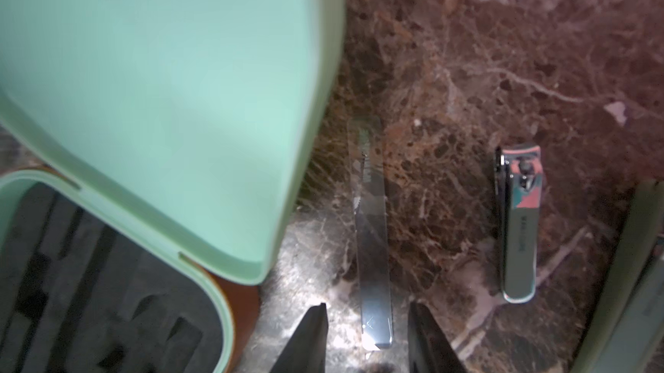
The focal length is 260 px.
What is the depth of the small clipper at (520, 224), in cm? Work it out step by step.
True size ≈ 5.9 cm
Endpoints: (518, 145), (523, 302)
Size in pixels = √((523 - 518)² + (302 - 145)²) = 157 px
Depth = focal length · true size / size in pixels = 260 · 5.9 / 157 = 9.8 cm
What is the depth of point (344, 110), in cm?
10.0
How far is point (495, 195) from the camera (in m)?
0.098
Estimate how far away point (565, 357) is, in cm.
10.4
